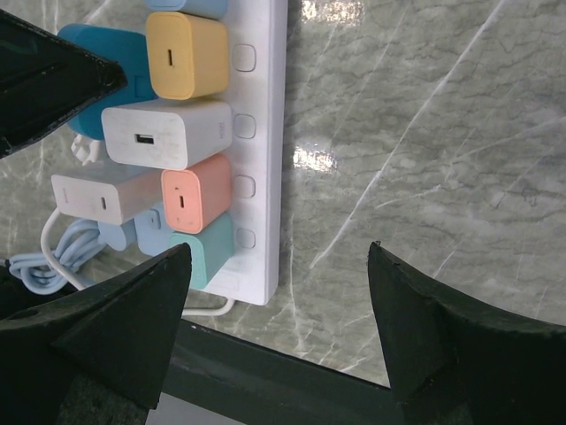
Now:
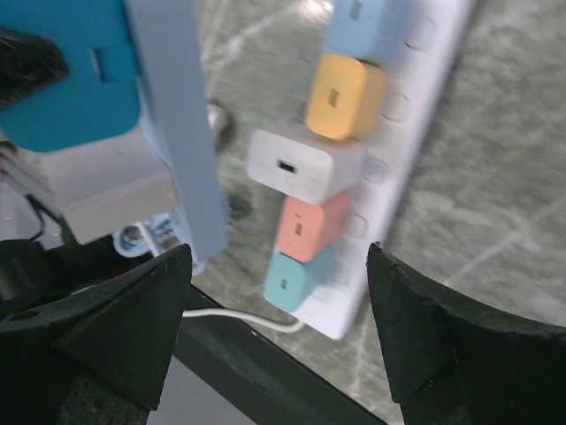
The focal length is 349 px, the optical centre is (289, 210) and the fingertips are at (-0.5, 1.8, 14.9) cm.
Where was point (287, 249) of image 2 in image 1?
[178, 225]
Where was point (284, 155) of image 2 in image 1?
[138, 128]
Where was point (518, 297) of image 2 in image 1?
[410, 214]
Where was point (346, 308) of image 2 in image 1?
[263, 271]
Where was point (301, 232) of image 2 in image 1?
[183, 204]
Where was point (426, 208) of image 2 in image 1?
[309, 153]
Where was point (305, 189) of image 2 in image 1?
[169, 157]
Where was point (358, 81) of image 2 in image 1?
[187, 33]
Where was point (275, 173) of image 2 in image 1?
[137, 149]
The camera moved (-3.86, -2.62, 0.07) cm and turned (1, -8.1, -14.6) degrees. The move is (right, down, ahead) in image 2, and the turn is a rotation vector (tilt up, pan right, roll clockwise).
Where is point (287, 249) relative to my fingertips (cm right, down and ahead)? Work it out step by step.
In image 1: (178, 225)
Lens distortion: small
Corrected for the turn = (178, 225) rotated by (-1, 8.1, 14.6) degrees = (229, 209)
Disparity in x = 229 - 287 = -58 px
Pixels from centre = 229 - 289 = -60 px
Depth = (focal length × move right - pixels from centre × move ahead) / disparity = (349 × (-3.86) - (-60) × 0.07) / (-58) = (-1347.14 - (-4.2)) / (-58) = -1342.94 / (-58) = 23.2 cm
Right of the camera = (x - centre x) × depth / focal length = (287 - 289) × 23.2 / 349 = -0.1 cm
Down from the camera = (y - centre y) × depth / focal length = (249 - 210) × 23.2 / 349 = 2.6 cm
Offset = (right, down, depth) - fingertips = (-0.1, 2.6, 23.2) - (-0.5, 1.8, 14.9) = (0.4, 0.8, 8.3) cm
Would the fingertips close on that exact spot? no
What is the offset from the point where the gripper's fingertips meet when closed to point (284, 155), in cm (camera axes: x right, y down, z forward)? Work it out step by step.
In image 1: (138, 128)
Lens distortion: small
Corrected for the turn = (138, 128) rotated by (-1, 8.1, 14.6) degrees = (217, 110)
Disparity in x = 217 - 284 = -67 px
Pixels from centre = 217 - 289 = -72 px
Depth = (focal length × move right - pixels from centre × move ahead) / disparity = (349 × (-3.86) - (-72) × 0.07) / (-67) = (-1347.14 - (-5.04)) / (-67) = -1342.1 / (-67) = 20.0 cm
Right of the camera = (x - centre x) × depth / focal length = (284 - 289) × 20.0 / 349 = -0.3 cm
Down from the camera = (y - centre y) × depth / focal length = (155 - 210) × 20.0 / 349 = -3.2 cm
Offset = (right, down, depth) - fingertips = (-0.3, -3.2, 20.0) - (-0.5, 1.8, 14.9) = (0.2, -5.0, 5.1) cm
Would the fingertips close on that exact spot? no
